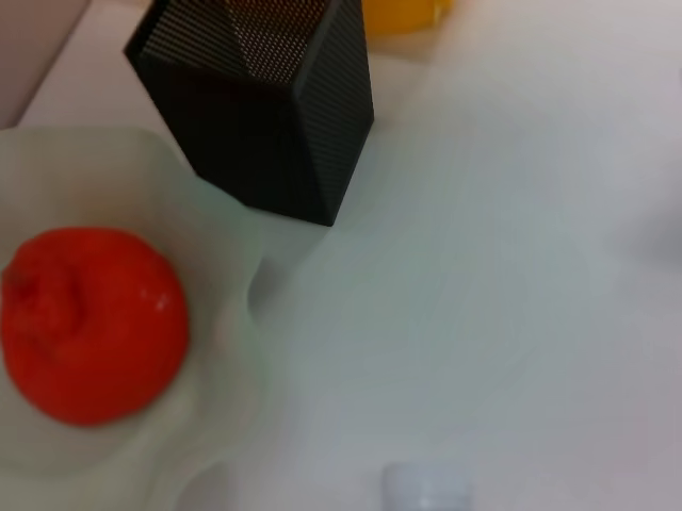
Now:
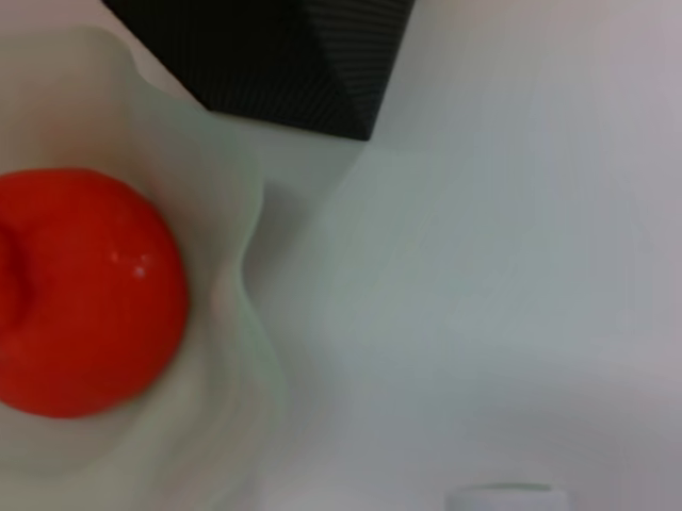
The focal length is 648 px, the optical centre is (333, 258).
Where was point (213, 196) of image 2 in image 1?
[223, 251]
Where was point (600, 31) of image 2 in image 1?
[494, 163]
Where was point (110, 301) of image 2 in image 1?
[138, 324]
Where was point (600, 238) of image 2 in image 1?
[493, 301]
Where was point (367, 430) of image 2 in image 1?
[323, 438]
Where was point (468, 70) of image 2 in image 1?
[404, 183]
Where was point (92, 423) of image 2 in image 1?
[98, 434]
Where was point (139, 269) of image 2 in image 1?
[160, 304]
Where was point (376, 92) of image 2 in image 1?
[339, 192]
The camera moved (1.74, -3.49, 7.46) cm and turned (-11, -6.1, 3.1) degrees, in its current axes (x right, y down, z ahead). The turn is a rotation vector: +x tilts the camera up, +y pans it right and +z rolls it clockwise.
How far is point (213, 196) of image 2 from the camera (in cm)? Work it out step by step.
In image 1: (223, 251)
Lens distortion: small
With the camera's turn undone = (223, 251) rotated by (11, 6.1, -3.1) degrees = (288, 130)
Shift in x = 288 - 213 = 75 px
Pixels from centre = 288 - 333 = -45 px
Depth = (focal length * move right - pixels from centre * move ahead) / shift = (648 * 1.74 - (-45) * 7.46) / 75 = (1127.52 - (-335.7)) / 75 = 1463.22 / 75 = 19.5 cm
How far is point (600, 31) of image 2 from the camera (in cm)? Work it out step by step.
In image 1: (494, 163)
Lens distortion: small
With the camera's turn undone = (494, 163) rotated by (11, 6.1, -3.1) degrees = (571, 13)
Shift in x = 571 - 600 = -29 px
Pixels from centre = 571 - 333 = 238 px
Depth = (focal length * move right - pixels from centre * move ahead) / shift = (648 * 1.74 - 238 * 7.46) / (-29) = (1127.52 - 1775.48) / (-29) = -647.96 / (-29) = 22.3 cm
